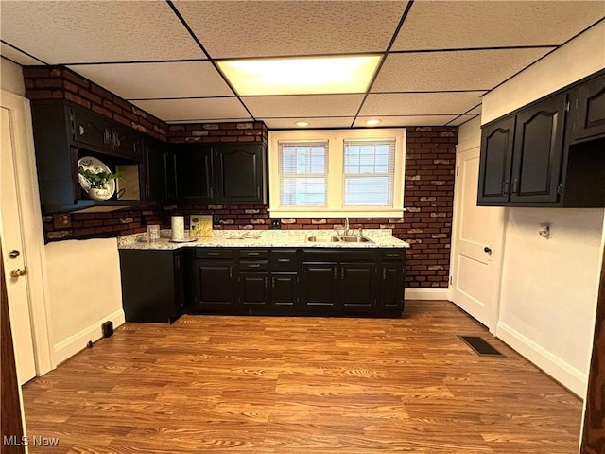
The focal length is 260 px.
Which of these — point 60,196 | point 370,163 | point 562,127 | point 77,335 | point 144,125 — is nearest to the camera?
point 562,127

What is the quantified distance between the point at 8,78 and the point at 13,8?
2.72 ft

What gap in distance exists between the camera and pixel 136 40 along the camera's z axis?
5.31 ft

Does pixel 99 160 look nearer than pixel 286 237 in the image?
Yes

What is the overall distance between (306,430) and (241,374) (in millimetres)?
731

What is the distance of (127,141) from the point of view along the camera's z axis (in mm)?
2629

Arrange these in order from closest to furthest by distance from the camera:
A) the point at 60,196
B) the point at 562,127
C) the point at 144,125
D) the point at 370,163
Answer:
1. the point at 562,127
2. the point at 60,196
3. the point at 144,125
4. the point at 370,163

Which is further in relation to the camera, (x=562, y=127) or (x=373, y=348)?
(x=373, y=348)

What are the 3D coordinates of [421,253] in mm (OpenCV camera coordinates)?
(1648, 361, 3672)

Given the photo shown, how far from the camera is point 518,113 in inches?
81.4

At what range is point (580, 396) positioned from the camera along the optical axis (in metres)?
1.82

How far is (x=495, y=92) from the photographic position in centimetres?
237

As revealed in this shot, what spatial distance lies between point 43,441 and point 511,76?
4066 millimetres

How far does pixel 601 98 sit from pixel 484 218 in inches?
63.9

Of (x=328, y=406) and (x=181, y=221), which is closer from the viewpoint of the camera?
(x=328, y=406)

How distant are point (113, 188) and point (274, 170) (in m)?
1.86

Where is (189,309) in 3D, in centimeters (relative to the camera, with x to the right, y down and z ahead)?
(-140, 102, 327)

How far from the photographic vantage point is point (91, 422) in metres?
1.66

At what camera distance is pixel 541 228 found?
2.16 meters

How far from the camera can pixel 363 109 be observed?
2857 mm

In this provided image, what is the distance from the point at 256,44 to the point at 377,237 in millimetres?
2641

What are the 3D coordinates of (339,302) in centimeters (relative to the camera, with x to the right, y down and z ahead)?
(44, 89, 312)

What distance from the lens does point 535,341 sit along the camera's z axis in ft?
7.30
